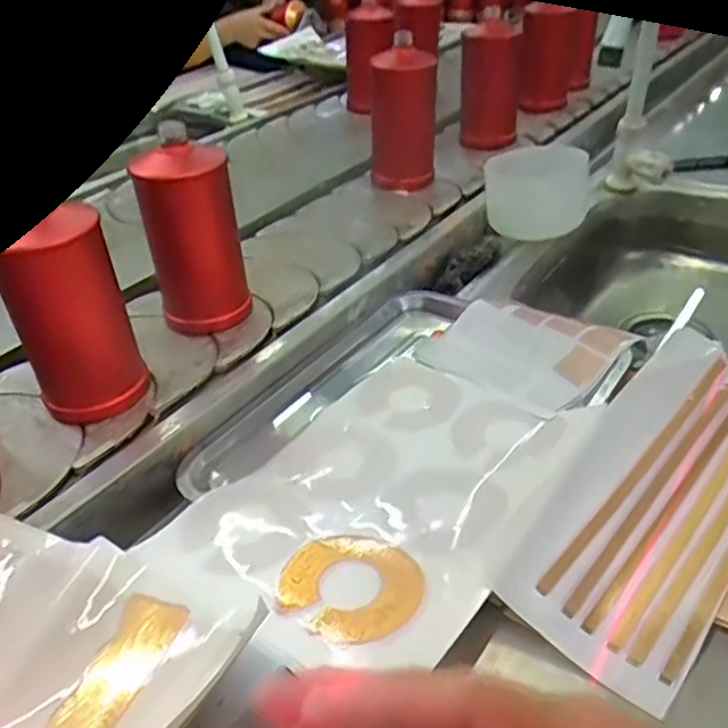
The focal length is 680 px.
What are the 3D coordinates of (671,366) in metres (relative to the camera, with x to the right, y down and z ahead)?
(0.249, 0.002, 0.552)

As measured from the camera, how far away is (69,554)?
0.406m

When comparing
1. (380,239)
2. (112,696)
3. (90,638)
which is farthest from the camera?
(380,239)

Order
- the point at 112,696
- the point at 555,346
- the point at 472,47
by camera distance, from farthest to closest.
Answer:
the point at 472,47 → the point at 555,346 → the point at 112,696

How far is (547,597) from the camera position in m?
0.411

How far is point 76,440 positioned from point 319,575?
0.252 meters

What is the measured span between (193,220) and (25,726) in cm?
42.8

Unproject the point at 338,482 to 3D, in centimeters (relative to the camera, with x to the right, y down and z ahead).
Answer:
(-2.0, 9.1, 52.2)

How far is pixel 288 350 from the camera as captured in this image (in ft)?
2.089

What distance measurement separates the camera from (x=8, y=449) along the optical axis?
560 mm

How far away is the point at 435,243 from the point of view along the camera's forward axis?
76.7 centimetres

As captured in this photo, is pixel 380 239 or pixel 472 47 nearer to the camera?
pixel 380 239

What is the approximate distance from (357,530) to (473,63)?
0.842m

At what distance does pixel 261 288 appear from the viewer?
2.392 feet

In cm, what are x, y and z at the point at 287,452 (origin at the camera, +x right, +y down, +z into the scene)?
(-6.1, 7.0, 54.1)

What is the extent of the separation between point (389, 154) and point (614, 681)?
0.745 metres

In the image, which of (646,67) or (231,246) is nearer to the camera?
(231,246)

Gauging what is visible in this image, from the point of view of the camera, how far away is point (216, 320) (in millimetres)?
680

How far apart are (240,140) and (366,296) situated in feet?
1.671

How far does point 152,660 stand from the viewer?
350mm

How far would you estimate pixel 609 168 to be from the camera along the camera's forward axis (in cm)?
97.3

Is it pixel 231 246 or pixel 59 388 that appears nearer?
pixel 59 388

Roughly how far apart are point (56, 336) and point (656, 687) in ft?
1.573
